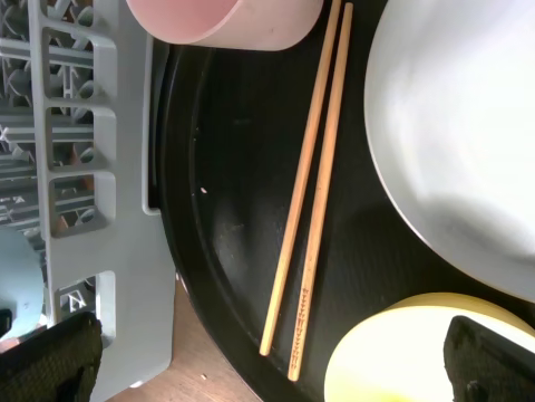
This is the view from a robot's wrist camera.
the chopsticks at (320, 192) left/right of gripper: right
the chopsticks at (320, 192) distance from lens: 8.6 inches
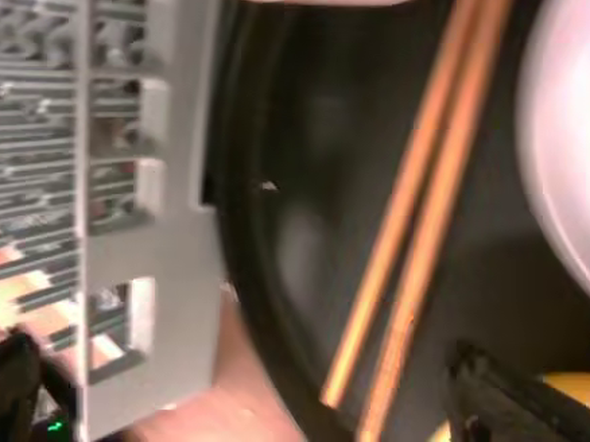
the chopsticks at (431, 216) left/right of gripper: right
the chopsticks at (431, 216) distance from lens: 7.4 inches
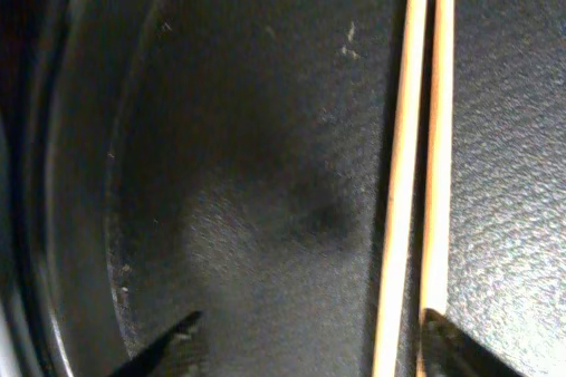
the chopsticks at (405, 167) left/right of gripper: right
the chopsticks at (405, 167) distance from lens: 4.3 inches
